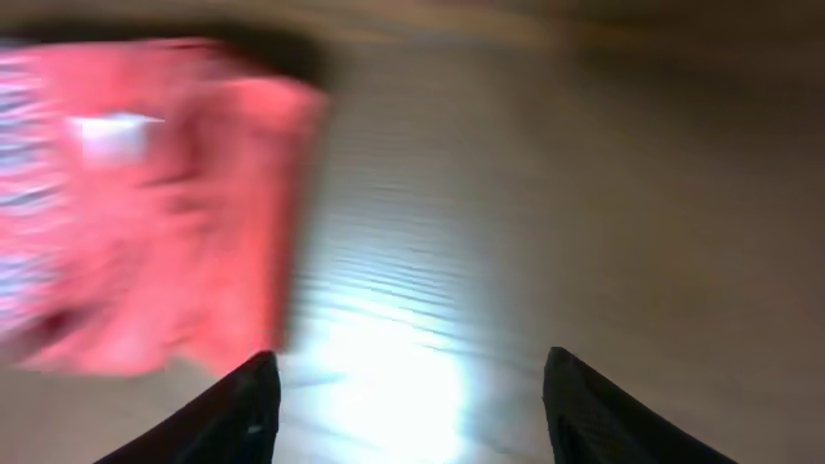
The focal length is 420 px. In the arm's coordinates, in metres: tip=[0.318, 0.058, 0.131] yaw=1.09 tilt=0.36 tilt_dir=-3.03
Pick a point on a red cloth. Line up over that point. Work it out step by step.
Red cloth: at (152, 245)
Going straight down, the gripper lands at: (462, 259)
Offset right in the picture ≈ -0.171 m
Offset up in the picture ≈ 0.007 m
Picture right, in the arm's axes = (cos(yaw), sin(yaw)) = (cos(1.09), sin(1.09)) = (0.462, 0.887)
Picture up, in the arm's axes = (-sin(yaw), cos(yaw)) = (-0.887, 0.462)
Move = offset right × picture right + offset up × picture up = -0.171 × (0.462, 0.887) + 0.007 × (-0.887, 0.462) = (-0.085, -0.148) m
Target = tip + move = (0.318, 0.058) + (-0.085, -0.148) = (0.233, -0.090) m
Distance to move = √((-0.085)² + (-0.148)²) = 0.171 m
Already lined up (within 0.02 m)? 0.171 ≥ 0.02, so no
